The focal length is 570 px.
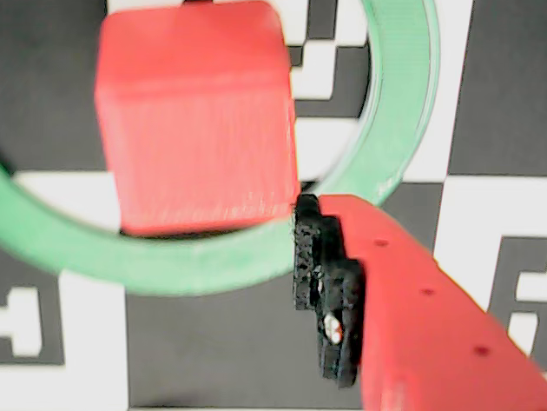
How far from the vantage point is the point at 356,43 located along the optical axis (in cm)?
7.7

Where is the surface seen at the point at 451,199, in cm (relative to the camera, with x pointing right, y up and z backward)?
(2.8, 0.1, -8.8)

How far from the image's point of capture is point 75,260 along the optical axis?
9.0cm

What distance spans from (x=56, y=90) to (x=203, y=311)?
4.2 centimetres

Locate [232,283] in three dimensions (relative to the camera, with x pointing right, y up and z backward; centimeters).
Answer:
(-0.7, -1.3, -9.3)

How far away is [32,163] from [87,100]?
0.043 ft

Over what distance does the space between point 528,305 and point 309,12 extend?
64mm

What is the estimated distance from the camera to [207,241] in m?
0.089

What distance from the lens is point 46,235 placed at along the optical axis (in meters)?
0.088

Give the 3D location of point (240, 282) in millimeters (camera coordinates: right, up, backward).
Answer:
(-5, -13, -93)

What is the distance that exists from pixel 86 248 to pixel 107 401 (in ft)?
0.109

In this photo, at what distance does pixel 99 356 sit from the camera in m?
0.100

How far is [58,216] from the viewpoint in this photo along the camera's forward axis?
0.286ft

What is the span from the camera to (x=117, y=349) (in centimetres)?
9.9

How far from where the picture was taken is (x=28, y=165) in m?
0.083

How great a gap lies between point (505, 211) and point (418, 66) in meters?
0.029

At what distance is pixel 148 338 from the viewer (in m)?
0.098
